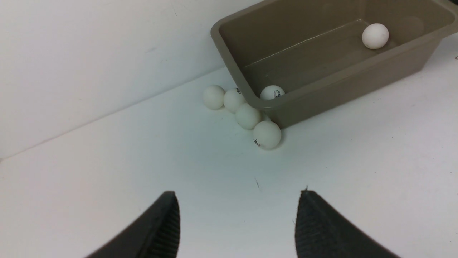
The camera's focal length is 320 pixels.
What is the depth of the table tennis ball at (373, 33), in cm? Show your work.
Real size ≈ 3.9 cm
Opposite edges: (366, 27), (384, 44)
Size in the image = sqrt((384 - 366)^2 + (44 - 27)^2) = 25 px
Distance from the camera = focal length * real size / size in the image = 320 * 3.9 / 25 = 49.9 cm
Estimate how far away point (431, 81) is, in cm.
47.3
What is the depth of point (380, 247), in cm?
7.9
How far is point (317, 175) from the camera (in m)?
0.413
